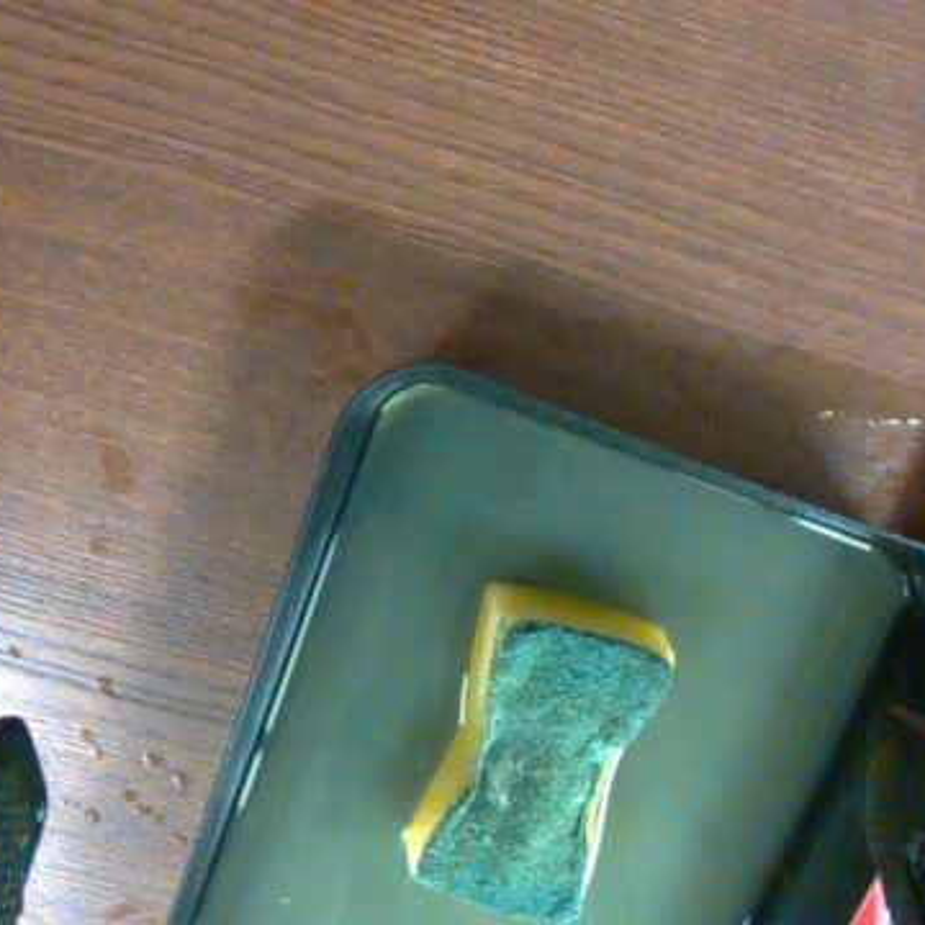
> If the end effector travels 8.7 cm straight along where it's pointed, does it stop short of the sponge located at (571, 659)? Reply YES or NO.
YES
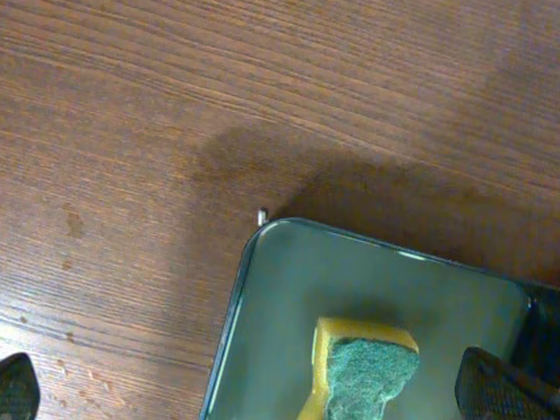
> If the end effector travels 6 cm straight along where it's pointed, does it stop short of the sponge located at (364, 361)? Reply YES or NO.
YES
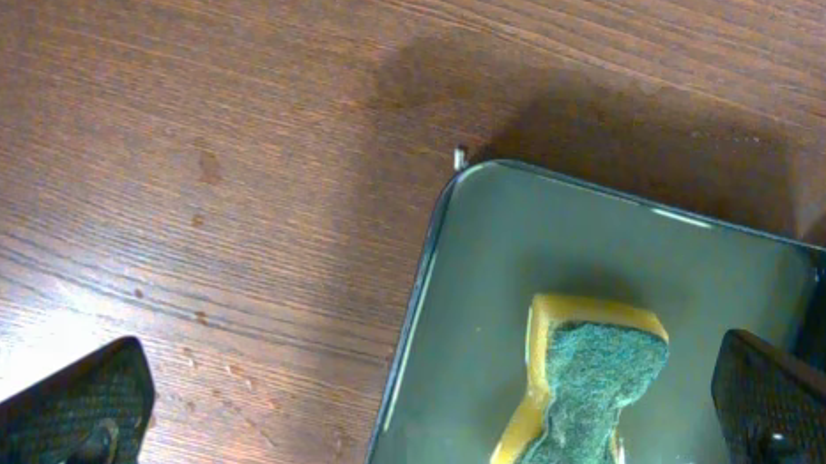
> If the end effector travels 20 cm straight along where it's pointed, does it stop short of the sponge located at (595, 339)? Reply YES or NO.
NO
